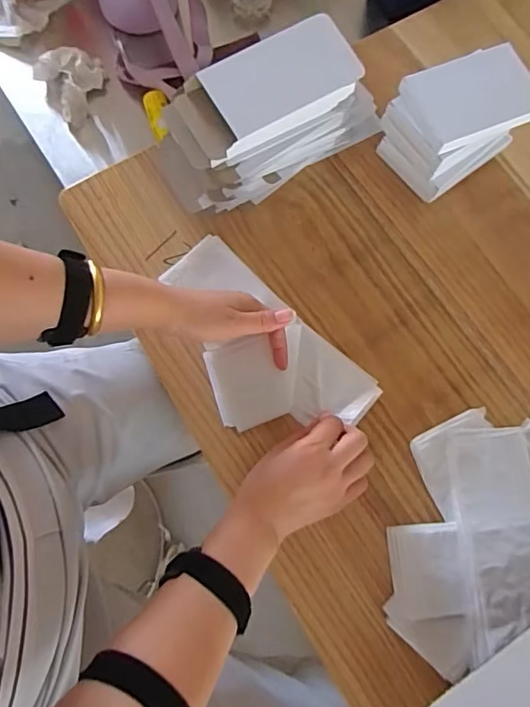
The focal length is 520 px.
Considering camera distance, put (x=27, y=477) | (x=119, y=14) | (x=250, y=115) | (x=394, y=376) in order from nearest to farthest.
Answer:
(x=27, y=477)
(x=250, y=115)
(x=394, y=376)
(x=119, y=14)

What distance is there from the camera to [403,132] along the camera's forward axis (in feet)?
1.756

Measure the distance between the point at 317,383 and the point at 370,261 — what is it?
0.155 metres

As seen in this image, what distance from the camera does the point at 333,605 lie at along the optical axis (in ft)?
1.670

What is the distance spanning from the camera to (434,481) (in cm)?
53.0

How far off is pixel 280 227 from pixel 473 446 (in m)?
0.316

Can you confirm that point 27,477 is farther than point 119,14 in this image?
No

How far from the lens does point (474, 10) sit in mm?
667

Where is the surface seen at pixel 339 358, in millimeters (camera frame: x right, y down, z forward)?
(81, 4, 561)

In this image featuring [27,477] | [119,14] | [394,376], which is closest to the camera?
[27,477]

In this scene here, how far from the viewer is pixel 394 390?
0.562 metres

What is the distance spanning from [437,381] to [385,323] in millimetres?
84

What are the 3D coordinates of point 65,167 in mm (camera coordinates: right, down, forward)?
(-256, -241, 656)

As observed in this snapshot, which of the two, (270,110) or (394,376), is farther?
(394,376)

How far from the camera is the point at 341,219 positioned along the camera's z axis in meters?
0.597

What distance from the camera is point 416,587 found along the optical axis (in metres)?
0.511

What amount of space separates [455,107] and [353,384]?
298 millimetres

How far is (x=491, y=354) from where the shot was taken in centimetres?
57.7

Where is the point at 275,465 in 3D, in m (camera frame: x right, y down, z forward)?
(0.010, 0.100, 0.471)

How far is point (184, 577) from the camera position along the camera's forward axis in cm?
41.5

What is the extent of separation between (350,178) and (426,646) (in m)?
0.501

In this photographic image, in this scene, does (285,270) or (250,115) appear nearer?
(250,115)

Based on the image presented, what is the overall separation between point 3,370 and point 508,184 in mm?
602
